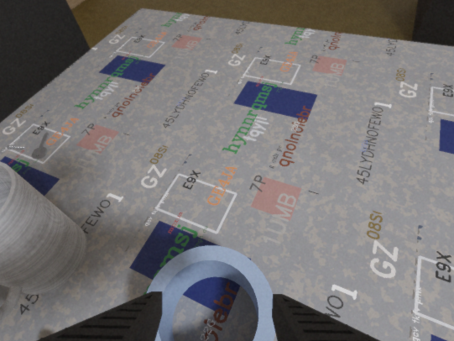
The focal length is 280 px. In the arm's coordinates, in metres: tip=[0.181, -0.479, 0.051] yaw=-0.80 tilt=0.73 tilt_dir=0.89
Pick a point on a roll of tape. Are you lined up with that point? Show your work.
Roll of tape: at (192, 273)
Spot straight below the gripper: (234, 337)
Gap right in the image ≈ -0.034 m
Gap up in the image ≈ 0.047 m
Image right, in the arm's axes = (cos(yaw), sin(yaw)) = (cos(-0.80), sin(-0.80)) = (0.697, -0.717)
Image up, in the arm's axes = (-sin(yaw), cos(yaw)) = (0.717, 0.697)
Move = gap right * image right + gap up * image up = -0.034 * (0.697, -0.717) + 0.047 * (0.717, 0.697) = (0.010, 0.057) m
New position = tip + move = (0.181, -0.479) + (0.010, 0.057) = (0.191, -0.422) m
Length of the move = sqrt(0.010^2 + 0.057^2) = 0.058 m
Lined up (within 0.02 m)? 0.058 >= 0.02, so no
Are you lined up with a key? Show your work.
Key: at (41, 149)
Spot straight below the gripper: (234, 337)
Gap right in the image ≈ -0.268 m
Gap up in the image ≈ 0.228 m
Image right, in the arm's axes = (cos(yaw), sin(yaw)) = (cos(-0.80), sin(-0.80)) = (0.697, -0.717)
Image up, in the arm's axes = (-sin(yaw), cos(yaw)) = (0.717, 0.697)
Move = gap right * image right + gap up * image up = -0.268 * (0.697, -0.717) + 0.228 * (0.717, 0.697) = (-0.023, 0.351) m
New position = tip + move = (0.181, -0.479) + (-0.023, 0.351) = (0.158, -0.128) m
Length of the move = sqrt((-0.023)^2 + 0.351^2) = 0.352 m
Lined up (within 0.02 m)? 0.352 >= 0.02, so no
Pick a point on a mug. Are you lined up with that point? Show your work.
Mug: at (11, 240)
Spot straight below the gripper: (234, 337)
Gap right in the image ≈ -0.163 m
Gap up in the image ≈ 0.054 m
Image right, in the arm's axes = (cos(yaw), sin(yaw)) = (cos(-0.80), sin(-0.80)) = (0.697, -0.717)
Image up, in the arm's axes = (-sin(yaw), cos(yaw)) = (0.717, 0.697)
Move = gap right * image right + gap up * image up = -0.163 * (0.697, -0.717) + 0.054 * (0.717, 0.697) = (-0.075, 0.155) m
New position = tip + move = (0.181, -0.479) + (-0.075, 0.155) = (0.106, -0.324) m
Length of the move = sqrt((-0.075)^2 + 0.155^2) = 0.172 m
Lined up (within 0.02 m)? 0.172 >= 0.02, so no
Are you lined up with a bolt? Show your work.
Bolt: at (15, 147)
Spot straight below the gripper: (234, 337)
Gap right in the image ≈ -0.309 m
Gap up in the image ≈ 0.233 m
Image right, in the arm's axes = (cos(yaw), sin(yaw)) = (cos(-0.80), sin(-0.80)) = (0.697, -0.717)
Image up, in the arm's axes = (-sin(yaw), cos(yaw)) = (0.717, 0.697)
Move = gap right * image right + gap up * image up = -0.309 * (0.697, -0.717) + 0.233 * (0.717, 0.697) = (-0.048, 0.384) m
New position = tip + move = (0.181, -0.479) + (-0.048, 0.384) = (0.133, -0.095) m
Length of the move = sqrt((-0.048)^2 + 0.384^2) = 0.387 m
Lined up (within 0.02 m)? 0.387 >= 0.02, so no
